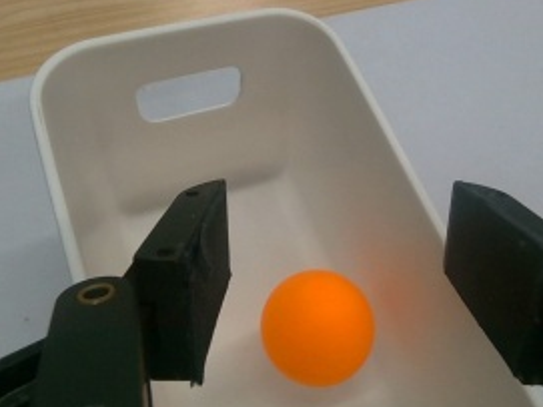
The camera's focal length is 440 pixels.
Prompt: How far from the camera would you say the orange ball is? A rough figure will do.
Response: 6 inches

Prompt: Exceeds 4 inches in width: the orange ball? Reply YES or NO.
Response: NO

